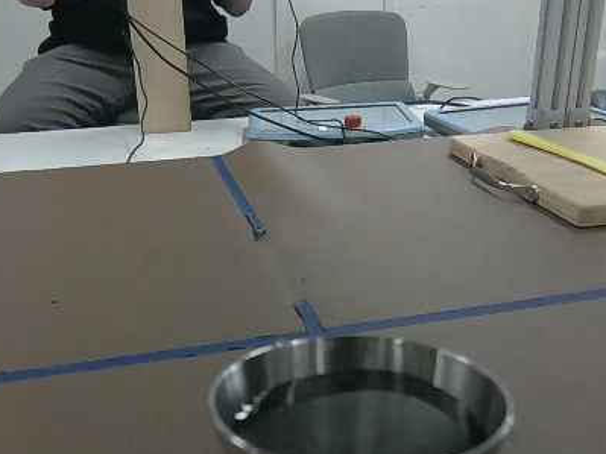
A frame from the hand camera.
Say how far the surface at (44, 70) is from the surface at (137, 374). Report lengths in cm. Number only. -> 129
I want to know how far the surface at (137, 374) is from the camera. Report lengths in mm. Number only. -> 350
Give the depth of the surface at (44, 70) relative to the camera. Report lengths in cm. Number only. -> 148
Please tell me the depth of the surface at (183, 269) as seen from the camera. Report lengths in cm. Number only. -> 47
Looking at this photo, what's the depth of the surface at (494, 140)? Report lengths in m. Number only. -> 0.72
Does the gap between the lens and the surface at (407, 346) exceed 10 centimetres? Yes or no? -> Yes
